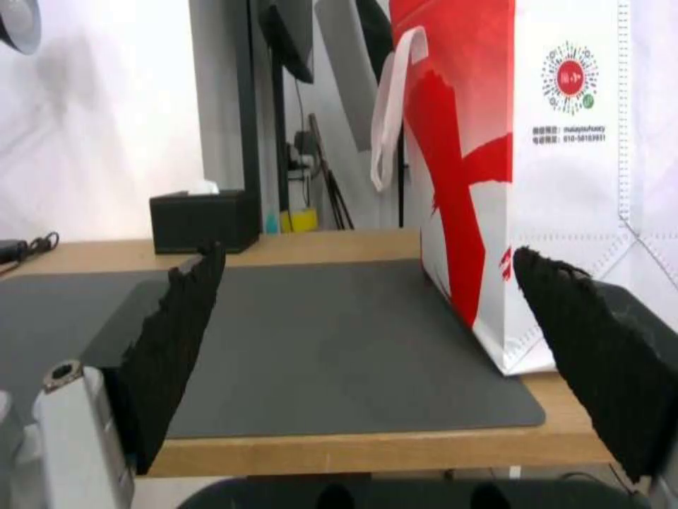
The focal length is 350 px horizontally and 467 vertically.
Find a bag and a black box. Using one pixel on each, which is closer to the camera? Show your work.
Bag: at (509, 89), depth ≈ 28.1 cm
Black box: at (189, 221), depth ≈ 71.7 cm
Compare the depths: 28.1 < 71.7
Closer to the camera: bag
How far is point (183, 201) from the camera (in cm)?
71.2
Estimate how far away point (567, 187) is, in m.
0.281
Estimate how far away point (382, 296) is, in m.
0.484
